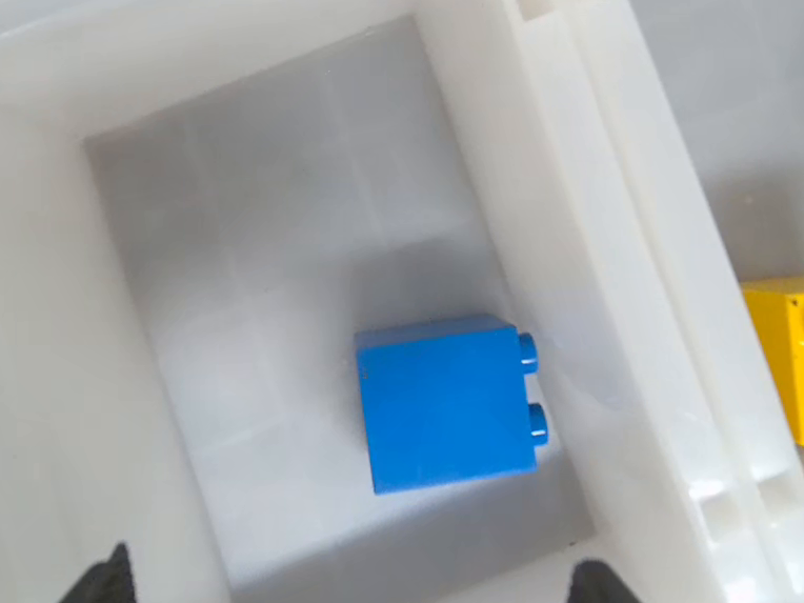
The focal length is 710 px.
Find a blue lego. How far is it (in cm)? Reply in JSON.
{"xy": [455, 423], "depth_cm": 16.5}
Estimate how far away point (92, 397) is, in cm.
14.7
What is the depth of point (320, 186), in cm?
20.0
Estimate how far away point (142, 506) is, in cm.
15.4
